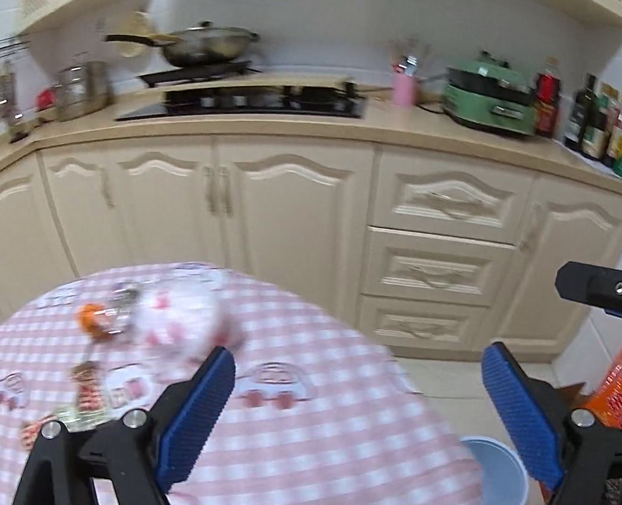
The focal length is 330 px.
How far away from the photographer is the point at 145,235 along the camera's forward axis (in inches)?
39.55

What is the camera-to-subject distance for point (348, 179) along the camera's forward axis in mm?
778

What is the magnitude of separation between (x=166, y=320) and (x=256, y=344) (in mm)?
87

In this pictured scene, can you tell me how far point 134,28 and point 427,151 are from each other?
1.384m

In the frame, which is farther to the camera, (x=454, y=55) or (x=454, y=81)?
(x=454, y=55)

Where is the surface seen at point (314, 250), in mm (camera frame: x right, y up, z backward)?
(10, 5, -914)

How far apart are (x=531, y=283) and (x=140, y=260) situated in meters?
1.289

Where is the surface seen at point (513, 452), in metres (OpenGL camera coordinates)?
(0.442, -0.460, -0.551)

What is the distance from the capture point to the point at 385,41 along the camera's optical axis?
103.0 cm

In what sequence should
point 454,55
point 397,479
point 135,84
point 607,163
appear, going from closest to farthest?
point 397,479 < point 607,163 < point 454,55 < point 135,84

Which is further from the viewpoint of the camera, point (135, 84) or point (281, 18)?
point (135, 84)

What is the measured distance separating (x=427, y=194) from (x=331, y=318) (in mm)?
540

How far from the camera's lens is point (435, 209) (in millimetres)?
777

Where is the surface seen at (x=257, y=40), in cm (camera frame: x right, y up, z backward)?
(-22.9, 80.5, -108.1)

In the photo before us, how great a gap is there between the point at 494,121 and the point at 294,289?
2.456 feet

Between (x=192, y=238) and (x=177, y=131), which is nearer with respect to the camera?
(x=177, y=131)

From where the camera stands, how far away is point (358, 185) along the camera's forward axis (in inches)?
30.84

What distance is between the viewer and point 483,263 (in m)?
0.831

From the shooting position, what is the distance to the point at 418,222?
80.5cm

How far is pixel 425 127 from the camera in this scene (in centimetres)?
73.4

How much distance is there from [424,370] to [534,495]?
1.990 feet

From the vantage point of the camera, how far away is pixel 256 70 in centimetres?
114.3

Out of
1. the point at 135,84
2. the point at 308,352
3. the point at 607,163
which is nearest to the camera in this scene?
the point at 308,352
